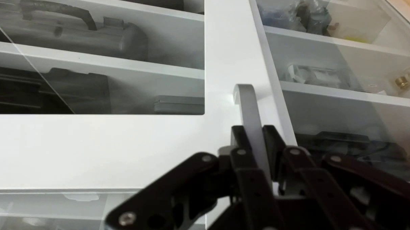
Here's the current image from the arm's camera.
Between pixel (x=79, y=186) and pixel (x=146, y=104), the lens is nearest to pixel (x=79, y=186).
Pixel (x=96, y=74) and the bar handle near (x=246, y=102) sit about 340 millimetres from each other.
Pixel (x=157, y=31) has a depth from the camera of 596 millimetres.
The distance between the lens and the bar handle near (x=246, y=102) is 185 millimetres.
The vector from pixel (x=146, y=104) to pixel (x=85, y=102) has a length of 109 millimetres.
In this image, the depth of pixel (x=167, y=190) is roughly 96 millimetres.
